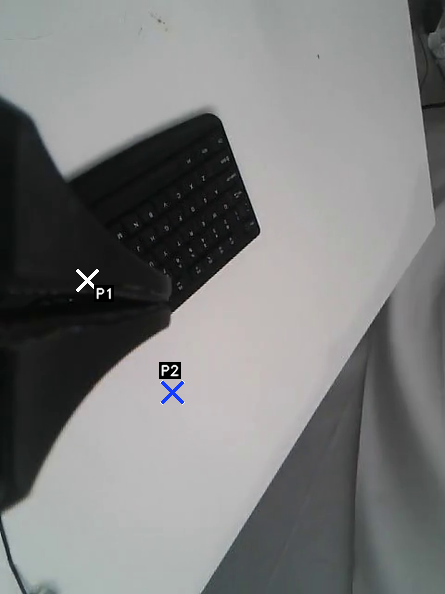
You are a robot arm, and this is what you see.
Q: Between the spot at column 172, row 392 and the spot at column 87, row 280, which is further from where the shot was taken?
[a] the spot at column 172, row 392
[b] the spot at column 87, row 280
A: a
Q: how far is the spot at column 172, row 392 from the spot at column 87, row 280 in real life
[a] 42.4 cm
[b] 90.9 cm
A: a
